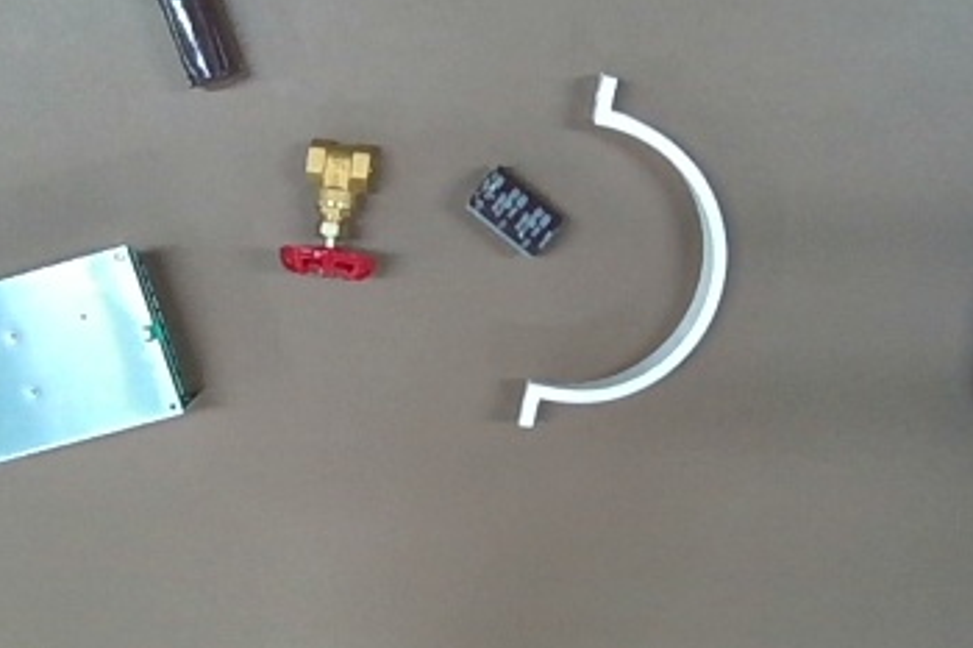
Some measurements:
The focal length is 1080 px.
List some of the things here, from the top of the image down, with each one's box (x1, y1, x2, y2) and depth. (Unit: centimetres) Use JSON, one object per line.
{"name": "white curved plastic handle", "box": [520, 75, 728, 428], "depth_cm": 58.6}
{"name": "brass valve", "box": [306, 139, 378, 248], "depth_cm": 57.8}
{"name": "small black capacitor", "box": [467, 167, 567, 256], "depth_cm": 58.0}

